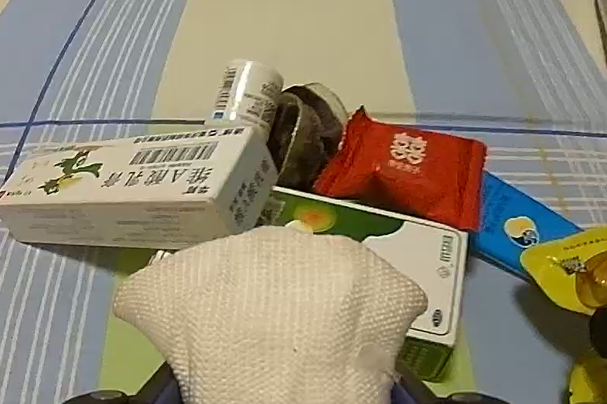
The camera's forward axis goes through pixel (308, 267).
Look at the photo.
Report x, y, z in cm for the red sachet, relative to the camera, with axes x right, y down, z forward.

(4.9, -2.5, 23.1)

